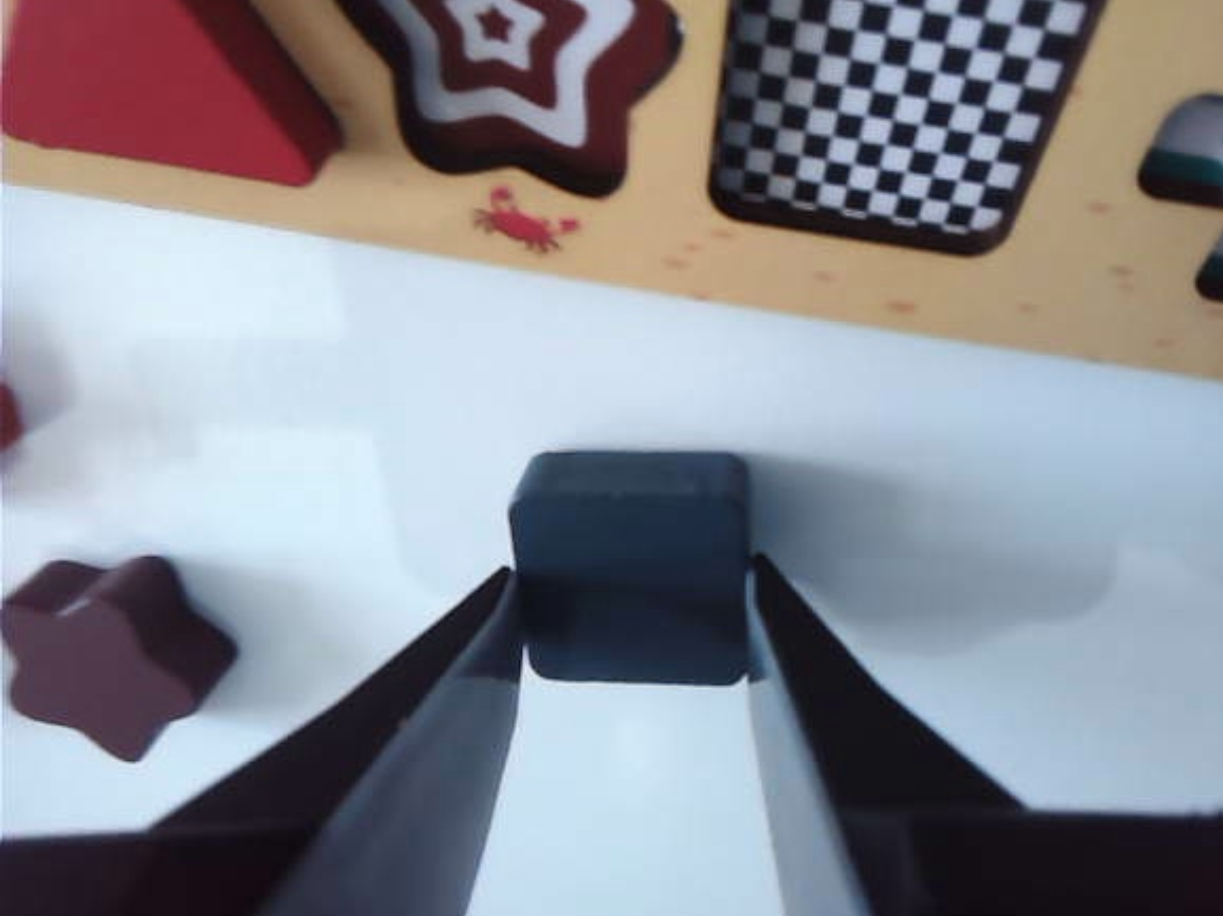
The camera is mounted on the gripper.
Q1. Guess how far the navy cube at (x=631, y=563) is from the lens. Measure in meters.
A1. About 0.123 m.

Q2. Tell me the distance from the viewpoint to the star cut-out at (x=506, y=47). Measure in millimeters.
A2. The depth is 105 mm.

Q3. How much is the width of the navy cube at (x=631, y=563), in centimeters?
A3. Roughly 3.0 cm.

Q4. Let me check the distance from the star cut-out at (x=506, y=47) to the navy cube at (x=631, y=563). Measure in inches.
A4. Approximately 2.5 in.

